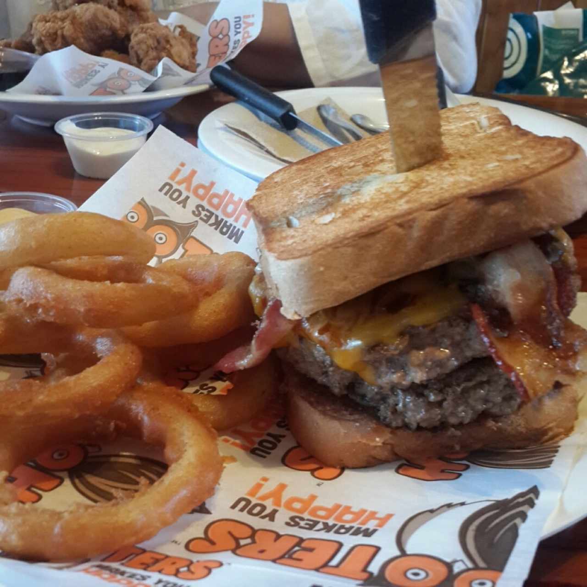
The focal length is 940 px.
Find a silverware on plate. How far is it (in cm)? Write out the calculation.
Location: (266, 102)
Edges: (213, 69), (339, 145)
Size in the image = √((339 − 213)² + (145 − 69)²) = 147 px
Real size ≈ 10.5 cm
Distance = focal length × real size / size in the image = 940 × 10.5 / 147 = 67.1 cm
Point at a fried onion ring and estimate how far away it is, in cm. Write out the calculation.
Location: (99, 291)
Edges: (6, 290), (196, 297)
Size in the image = √((196 − 6)² + (297 − 290)²) = 190 px
Real size ≈ 7.9 cm
Distance = focal length × real size / size in the image = 940 × 7.9 / 190 = 39.1 cm
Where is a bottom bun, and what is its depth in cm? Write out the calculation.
Location: (384, 443)
Edges: (290, 427), (572, 429)
Size in the image = √((572 − 290)² + (429 − 427)²) = 282 px
Real size ≈ 11.7 cm
Distance = focal length × real size / size in the image = 940 × 11.7 / 282 = 39.0 cm
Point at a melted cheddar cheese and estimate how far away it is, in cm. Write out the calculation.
Location: (374, 316)
Edges: (257, 314), (463, 299)
Size in the image = √((463 − 257)² + (314 − 299)²) = 207 px
Real size ≈ 8.4 cm
Distance = focal length × real size / size in the image = 940 × 8.4 / 207 = 38.1 cm
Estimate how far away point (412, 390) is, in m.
0.38
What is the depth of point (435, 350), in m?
0.37
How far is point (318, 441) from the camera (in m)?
0.39
